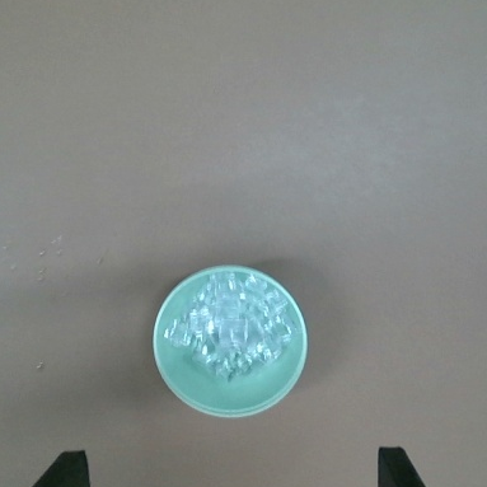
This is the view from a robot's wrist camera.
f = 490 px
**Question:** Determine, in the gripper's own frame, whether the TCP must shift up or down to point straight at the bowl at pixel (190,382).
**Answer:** Down.

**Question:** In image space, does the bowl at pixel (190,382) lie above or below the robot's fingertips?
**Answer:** Above.

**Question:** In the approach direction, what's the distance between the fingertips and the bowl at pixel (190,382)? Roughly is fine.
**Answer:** Approximately 0.28 m.

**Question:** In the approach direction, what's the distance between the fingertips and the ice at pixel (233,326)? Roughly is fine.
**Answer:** Approximately 0.29 m.

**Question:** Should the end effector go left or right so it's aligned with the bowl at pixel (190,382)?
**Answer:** Left.

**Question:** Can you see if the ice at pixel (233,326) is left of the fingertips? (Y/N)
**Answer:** Y.

